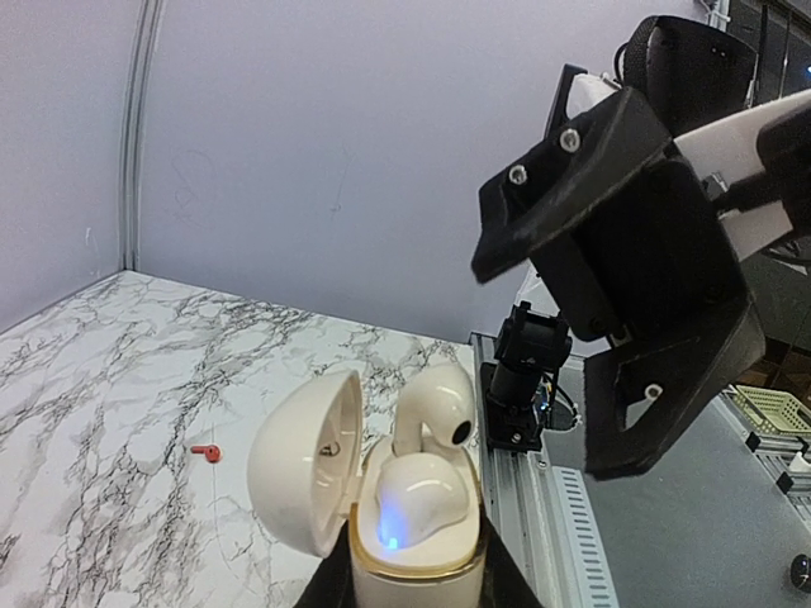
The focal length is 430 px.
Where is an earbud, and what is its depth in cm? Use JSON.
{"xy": [437, 399], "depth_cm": 8.4}
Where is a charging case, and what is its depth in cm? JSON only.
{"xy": [308, 487], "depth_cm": 6.9}
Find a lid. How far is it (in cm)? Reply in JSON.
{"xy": [306, 450], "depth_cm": 7.3}
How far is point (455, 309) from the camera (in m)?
0.76
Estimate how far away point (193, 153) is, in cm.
69.9
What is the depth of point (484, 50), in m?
0.59
